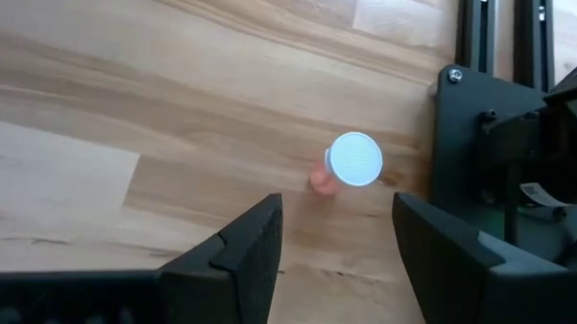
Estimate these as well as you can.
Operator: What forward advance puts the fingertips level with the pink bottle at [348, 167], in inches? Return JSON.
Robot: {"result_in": 1.6}
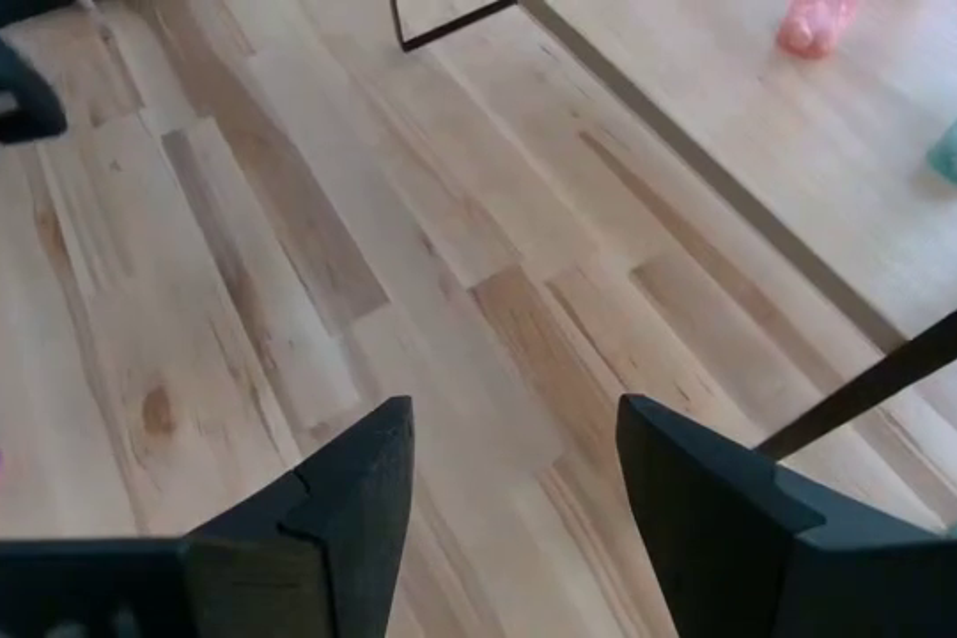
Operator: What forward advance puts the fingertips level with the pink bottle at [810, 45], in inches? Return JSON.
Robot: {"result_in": 6.3}
